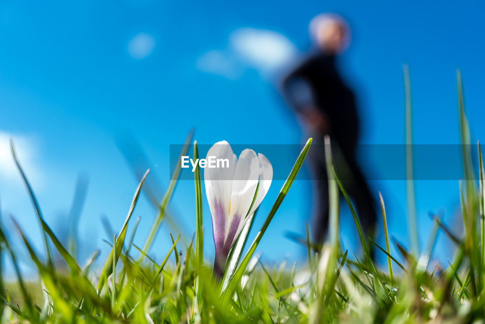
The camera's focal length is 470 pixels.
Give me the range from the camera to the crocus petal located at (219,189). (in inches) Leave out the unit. 6.5
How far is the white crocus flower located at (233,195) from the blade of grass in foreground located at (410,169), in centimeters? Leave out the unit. 6.4
